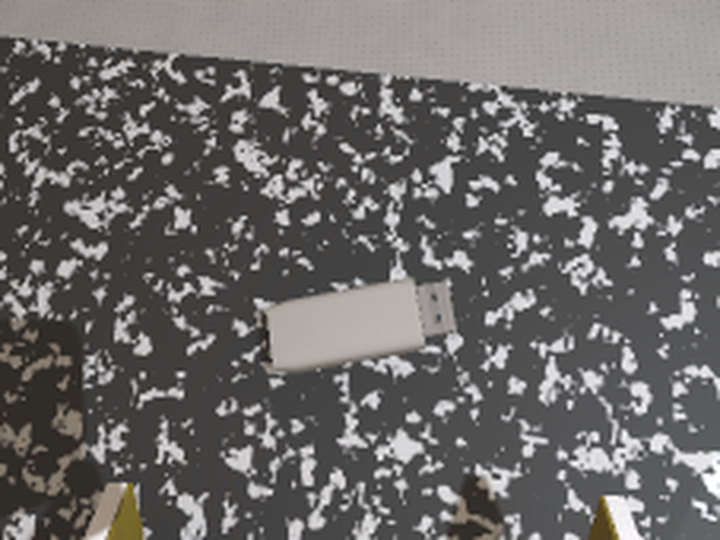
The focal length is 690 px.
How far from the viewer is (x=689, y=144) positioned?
199 millimetres

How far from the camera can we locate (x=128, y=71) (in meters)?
0.234

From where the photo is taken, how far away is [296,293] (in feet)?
0.664

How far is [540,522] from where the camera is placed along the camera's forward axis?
0.574 feet

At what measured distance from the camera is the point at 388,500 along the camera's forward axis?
182 mm

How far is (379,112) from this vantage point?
0.710 ft

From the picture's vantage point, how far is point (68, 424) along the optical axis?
7.88 inches

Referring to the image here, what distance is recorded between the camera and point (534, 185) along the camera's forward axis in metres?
0.202
